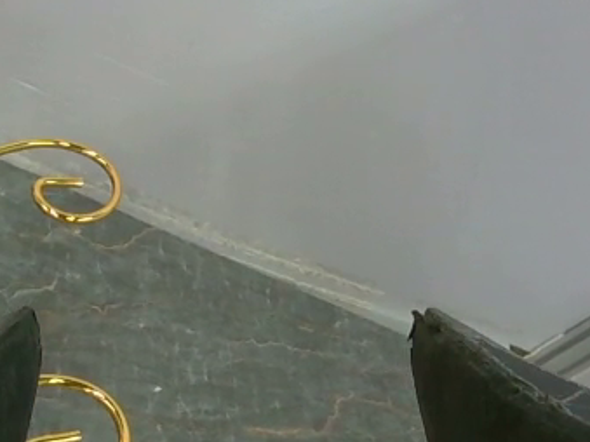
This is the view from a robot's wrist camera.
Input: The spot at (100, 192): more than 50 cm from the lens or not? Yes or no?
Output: yes
